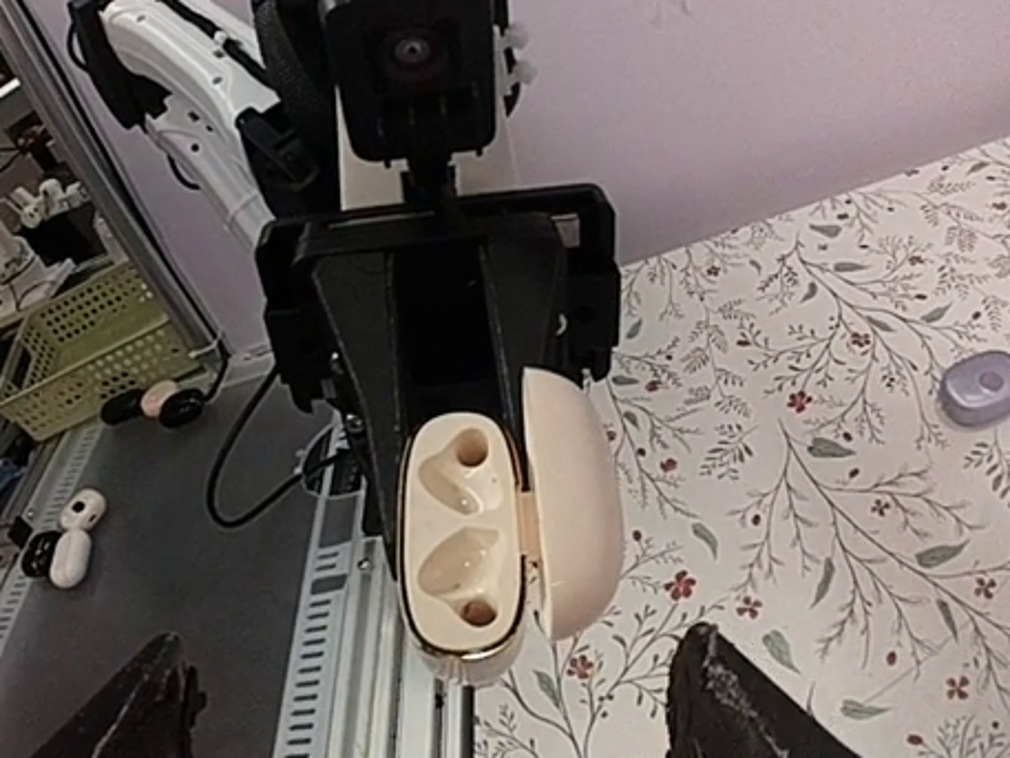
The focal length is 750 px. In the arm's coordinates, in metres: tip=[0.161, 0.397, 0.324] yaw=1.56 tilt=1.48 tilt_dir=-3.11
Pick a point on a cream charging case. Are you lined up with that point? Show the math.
Cream charging case: pixel (509, 542)
Spot straight below the gripper: below the image
Offset right in the image: about 0.009 m
Offset up in the image: about 0.034 m
Image right, in the arm's axes = (cos(yaw), sin(yaw)) = (cos(1.56), sin(1.56)) = (0.011, 1.000)
Image up, in the arm's axes = (-sin(yaw), cos(yaw)) = (-1.000, 0.011)
Move = offset right * image right + offset up * image up = 0.009 * (0.011, 1.000) + 0.034 * (-1.000, 0.011) = (-0.034, 0.009) m
Goal = tip + move = (0.161, 0.397) + (-0.034, 0.009) = (0.127, 0.406) m
Distance to move = sqrt((-0.034)^2 + 0.009^2) = 0.035 m
Lined up (within 0.02 m)? 0.035 >= 0.02, so no
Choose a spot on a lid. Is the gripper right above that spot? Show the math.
Lid: pixel (577, 522)
Spot straight below the gripper: below the image
Offset right in the image: about 0.022 m
Offset up in the image: about 0.027 m
Image right, in the arm's axes = (cos(yaw), sin(yaw)) = (cos(1.56), sin(1.56)) = (0.011, 1.000)
Image up, in the arm's axes = (-sin(yaw), cos(yaw)) = (-1.000, 0.011)
Move = offset right * image right + offset up * image up = 0.022 * (0.011, 1.000) + 0.027 * (-1.000, 0.011) = (-0.027, 0.022) m
Goal = tip + move = (0.161, 0.397) + (-0.027, 0.022) = (0.134, 0.419) m
Distance to move = sqrt((-0.027)^2 + 0.022^2) = 0.035 m
Lined up (within 0.02 m)? 0.035 >= 0.02, so no
